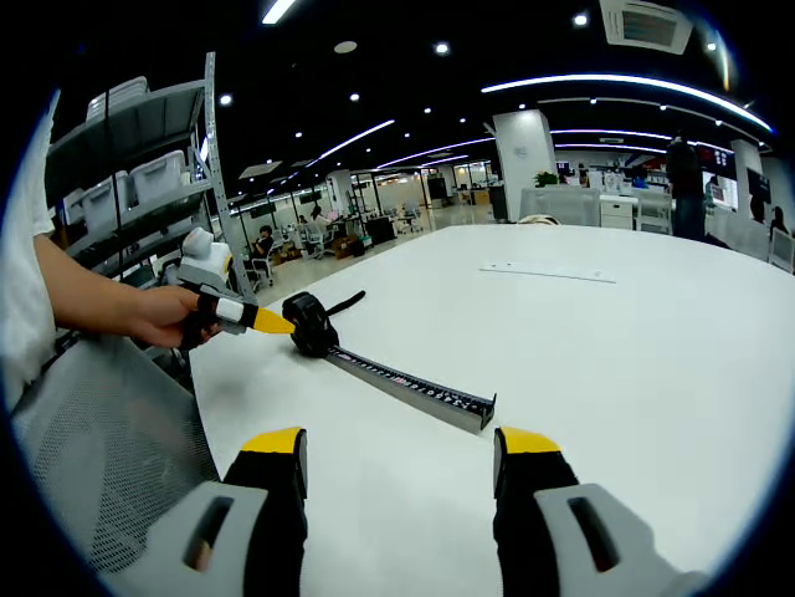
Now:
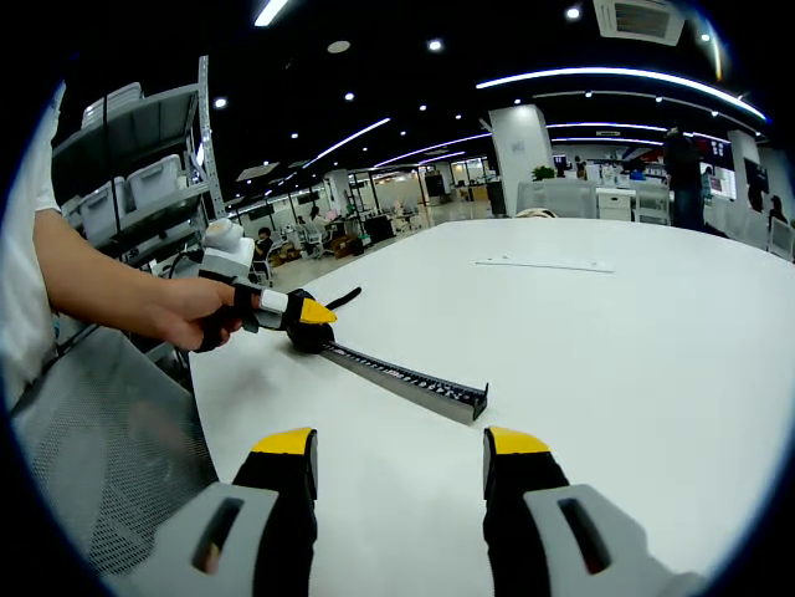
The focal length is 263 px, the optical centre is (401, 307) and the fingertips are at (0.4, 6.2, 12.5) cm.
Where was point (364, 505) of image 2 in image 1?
[368, 512]
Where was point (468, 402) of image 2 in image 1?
[475, 411]
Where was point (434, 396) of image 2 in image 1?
[441, 404]
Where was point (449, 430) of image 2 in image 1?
[455, 439]
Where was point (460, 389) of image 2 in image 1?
[468, 399]
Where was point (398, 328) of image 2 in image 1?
[403, 335]
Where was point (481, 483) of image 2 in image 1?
[491, 483]
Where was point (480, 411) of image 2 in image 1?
[487, 420]
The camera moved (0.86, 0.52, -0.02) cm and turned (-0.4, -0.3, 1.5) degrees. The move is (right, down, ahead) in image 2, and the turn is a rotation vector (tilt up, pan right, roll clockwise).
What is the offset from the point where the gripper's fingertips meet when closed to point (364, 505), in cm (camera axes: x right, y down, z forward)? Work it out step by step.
Match in image 1: (368, 512)
Lens distortion: too large to triangulate
Depth ~ 14.3 cm
Right of the camera ~ -2.6 cm
Down from the camera ~ 13.7 cm
From the fingertips = (right, down, depth) - fingertips = (-2.6, 13.7, 14.3) - (0.4, 6.2, 12.5) = (-3.0, 7.5, 1.8) cm
Is that point where the fingertips would close? no
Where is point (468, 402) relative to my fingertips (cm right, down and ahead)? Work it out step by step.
Match in image 1: (475, 411)
Lens distortion: too large to triangulate
Depth ~ 19.5 cm
Right of the camera ~ 5.3 cm
Down from the camera ~ 7.5 cm
From the fingertips = (right, down, depth) - fingertips = (5.3, 7.5, 19.5) - (0.4, 6.2, 12.5) = (4.9, 1.3, 7.0) cm
Is that point where the fingertips would close? no
